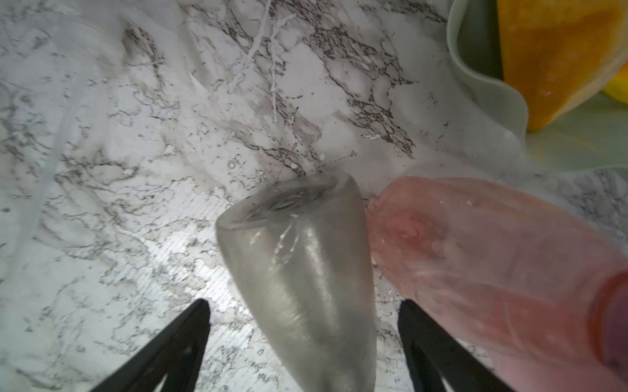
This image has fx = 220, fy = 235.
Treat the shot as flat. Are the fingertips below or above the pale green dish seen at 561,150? below
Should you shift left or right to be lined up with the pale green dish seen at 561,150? right
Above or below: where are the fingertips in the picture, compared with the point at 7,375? above
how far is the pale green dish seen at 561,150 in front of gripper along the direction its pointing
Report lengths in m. 0.077 m
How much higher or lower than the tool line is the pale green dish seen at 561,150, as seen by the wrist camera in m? up 0.046 m
